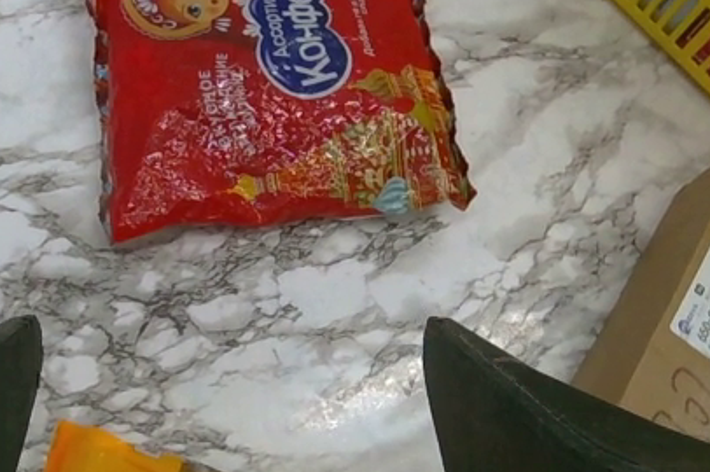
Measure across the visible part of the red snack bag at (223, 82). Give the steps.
True size ≈ 23.3 cm
Edge pixels: (97, 95), (438, 62)
Size in pixels = √((438 - 97)² + (95 - 62)²) = 343 px
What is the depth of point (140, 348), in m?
0.41
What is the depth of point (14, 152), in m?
0.45
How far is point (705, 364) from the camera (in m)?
0.37
